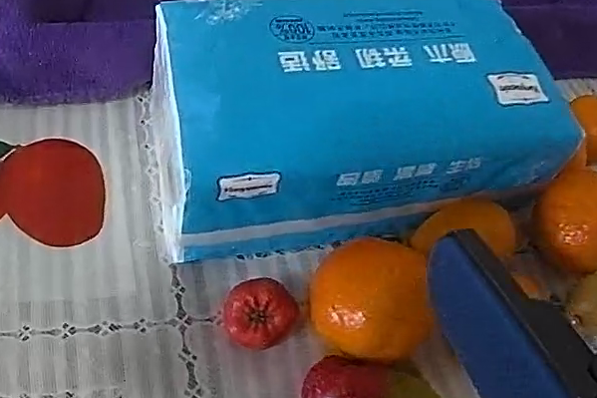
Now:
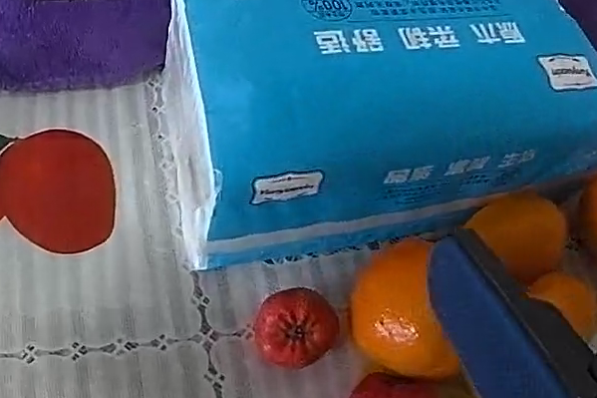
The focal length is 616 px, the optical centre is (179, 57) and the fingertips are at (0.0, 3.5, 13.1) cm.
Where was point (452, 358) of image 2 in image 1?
[398, 343]
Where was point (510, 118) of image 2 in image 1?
[458, 130]
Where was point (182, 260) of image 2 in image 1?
[162, 253]
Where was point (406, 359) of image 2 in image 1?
[355, 342]
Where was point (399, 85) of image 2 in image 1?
[353, 100]
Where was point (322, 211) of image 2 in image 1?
[283, 210]
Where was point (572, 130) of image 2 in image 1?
[518, 141]
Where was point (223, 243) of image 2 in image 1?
[195, 237]
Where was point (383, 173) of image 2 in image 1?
[335, 176]
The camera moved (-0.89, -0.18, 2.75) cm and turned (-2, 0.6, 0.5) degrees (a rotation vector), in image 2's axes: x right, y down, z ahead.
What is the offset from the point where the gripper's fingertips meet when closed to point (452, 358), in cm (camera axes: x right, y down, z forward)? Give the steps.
In image 1: (398, 343)
Lens distortion: too large to triangulate
Depth by eye ≈ 14.2 cm
Right of the camera ≈ 7.5 cm
Down from the camera ≈ 8.2 cm
From the fingertips = (right, down, depth) - fingertips = (7.5, 8.2, 14.2) - (0.0, 3.5, 13.1) = (7.5, 4.7, 1.1) cm
Between the fingers? no
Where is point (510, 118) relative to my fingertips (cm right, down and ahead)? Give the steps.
In image 1: (458, 130)
Lens distortion: too large to triangulate
Depth by eye ≈ 16.8 cm
Right of the camera ≈ 10.1 cm
Down from the camera ≈ 1.8 cm
From the fingertips = (right, down, depth) - fingertips = (10.1, 1.8, 16.8) - (0.0, 3.5, 13.1) = (10.1, -1.7, 3.7) cm
Between the fingers? no
